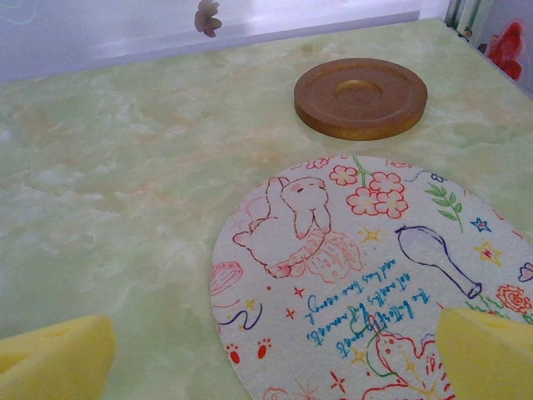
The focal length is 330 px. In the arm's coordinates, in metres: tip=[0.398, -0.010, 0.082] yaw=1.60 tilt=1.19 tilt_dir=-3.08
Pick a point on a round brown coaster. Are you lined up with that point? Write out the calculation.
Round brown coaster: pixel (352, 99)
Spot straight below the gripper: (290, 389)
Gap right in the image: about 0.065 m
Gap up in the image: about 0.209 m
Image right, in the arm's axes = (cos(yaw), sin(yaw)) = (cos(1.60), sin(1.60)) = (-0.029, 1.000)
Image up, in the arm's axes = (-sin(yaw), cos(yaw)) = (-1.000, -0.029)
Move = gap right * image right + gap up * image up = 0.065 * (-0.029, 1.000) + 0.209 * (-1.000, -0.029) = (-0.211, 0.059) m
Target = tip + move = (0.398, -0.010) + (-0.211, 0.059) = (0.187, 0.049) m
Distance to move = sqrt((-0.211)^2 + 0.059^2) = 0.219 m
Lined up (within 0.02 m)? 0.219 >= 0.02, so no
